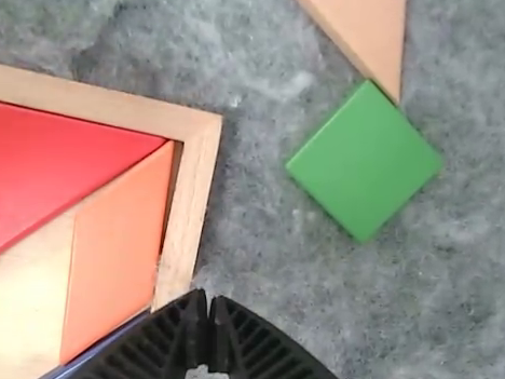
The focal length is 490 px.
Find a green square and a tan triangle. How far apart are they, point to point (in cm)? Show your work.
Green square: at (367, 160), depth ≈ 14.9 cm
Tan triangle: at (359, 11), depth ≈ 14.2 cm
Offset across the image ≈ 4.2 cm
Depth offset = 14.9 - 14.2 = 0.7 cm
Total distance = sqrt(offset across the image^2 + depth offset^2) = sqrt(4.2^2 + 0.7^2) = 4.3 cm
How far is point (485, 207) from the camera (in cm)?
16.1
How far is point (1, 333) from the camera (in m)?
0.16
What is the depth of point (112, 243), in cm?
14.6
